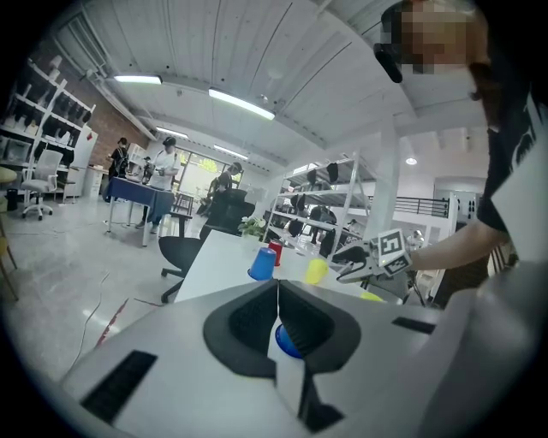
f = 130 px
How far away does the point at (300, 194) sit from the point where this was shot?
about 2.12 m
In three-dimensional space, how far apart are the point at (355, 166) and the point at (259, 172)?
about 4.50 m
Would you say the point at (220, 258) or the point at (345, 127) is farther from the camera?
the point at (345, 127)
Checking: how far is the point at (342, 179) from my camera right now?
about 1.93 m
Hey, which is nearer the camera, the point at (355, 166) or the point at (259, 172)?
the point at (355, 166)
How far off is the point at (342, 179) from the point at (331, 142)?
about 1.19 m
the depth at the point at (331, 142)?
about 2.49 m
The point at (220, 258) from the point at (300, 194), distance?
about 1.92 m
